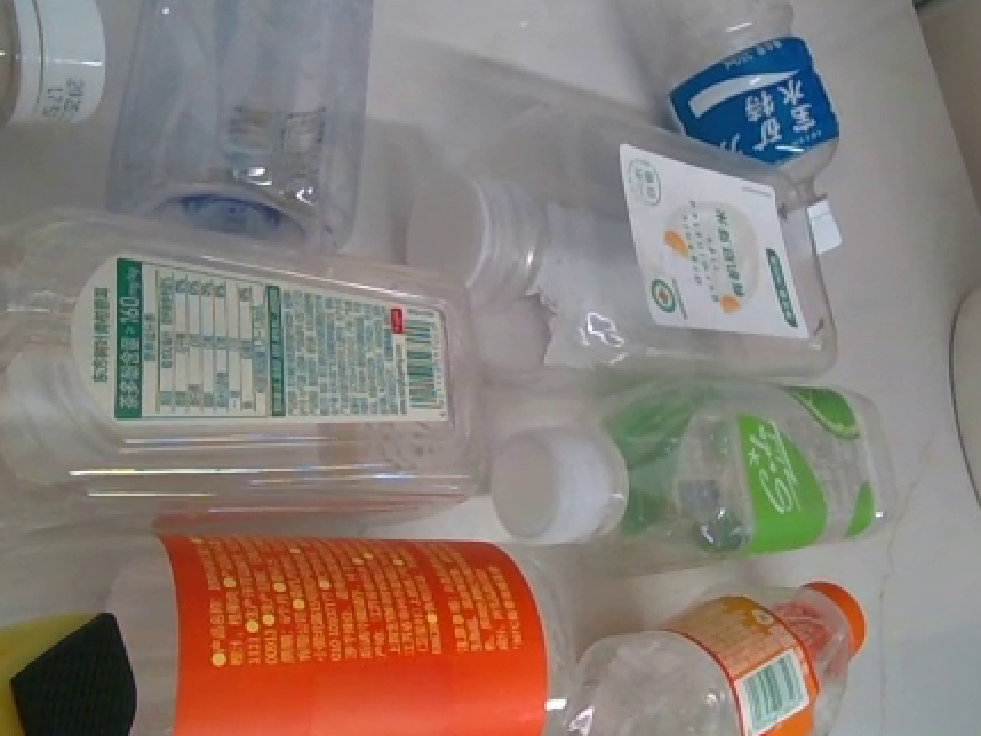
Is less or more of the small blue-labelled bottle at (739, 49) found on the photo's left half than on its right half?
less
In 'the orange-labelled bottle at (351, 698) is ___ the camera than the small blue-labelled bottle at (739, 49)', which phrase, farther from or closer to, would make the sentence wrong?
farther from
Would the green-labelled bottle at (739, 472) sit on the left once the photo is rotated through 180 degrees?
yes
